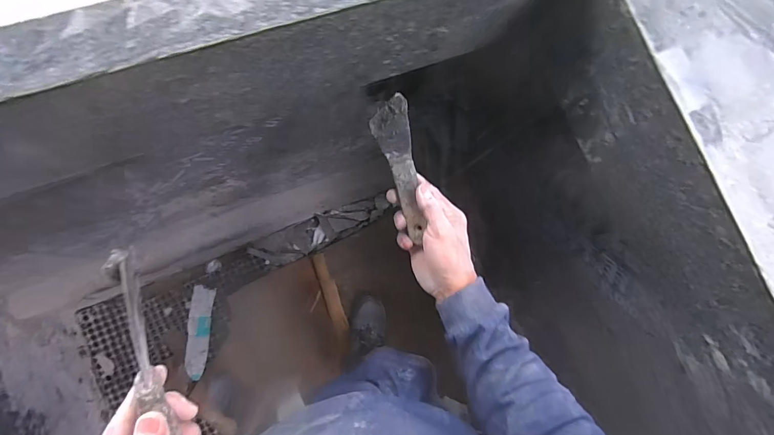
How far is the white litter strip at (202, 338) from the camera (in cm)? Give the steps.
Opposite edges: (204, 285), (192, 380)
True size ≈ 32.6 cm
Apparent size = √((204 − 192)² + (380 − 285)²) = 96 px
Focal length ≈ 380 px
Distance = focal length × true size ÷ apparent size = 380 × 32.6 ÷ 96 = 129.0 cm
